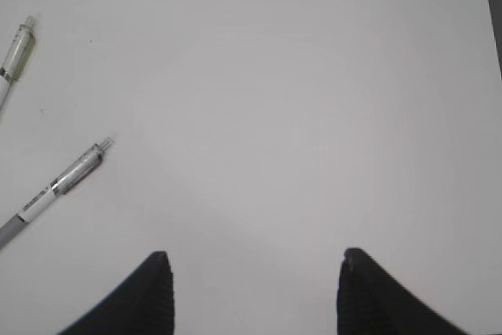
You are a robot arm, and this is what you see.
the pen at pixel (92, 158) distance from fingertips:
289 mm
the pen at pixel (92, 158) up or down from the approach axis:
down
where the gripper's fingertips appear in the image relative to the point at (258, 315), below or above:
above
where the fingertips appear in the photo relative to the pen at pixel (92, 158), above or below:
below
